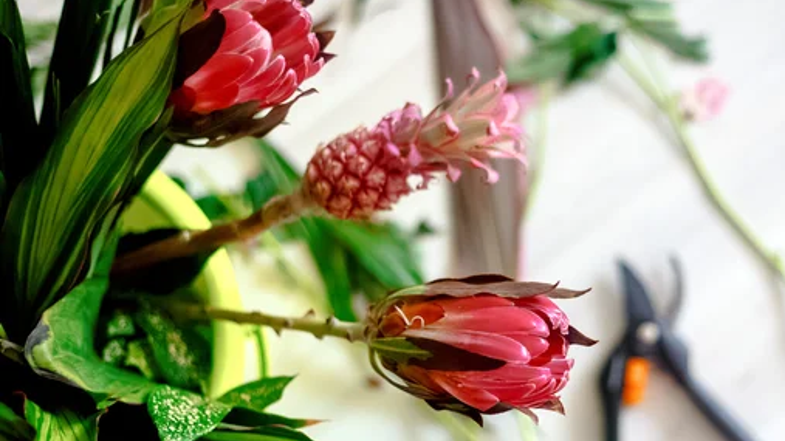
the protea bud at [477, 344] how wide 6.3 centimeters.
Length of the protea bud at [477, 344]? 9.9 centimeters.
